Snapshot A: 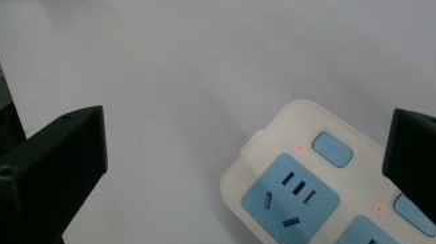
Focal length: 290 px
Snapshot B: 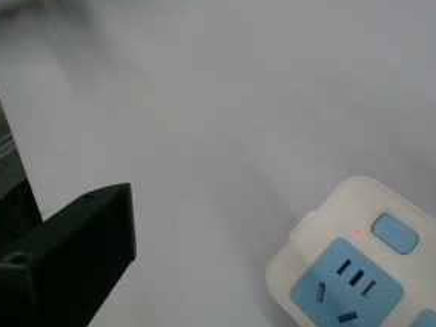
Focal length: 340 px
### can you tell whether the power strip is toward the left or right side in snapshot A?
Right.

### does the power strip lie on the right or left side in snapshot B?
Right.

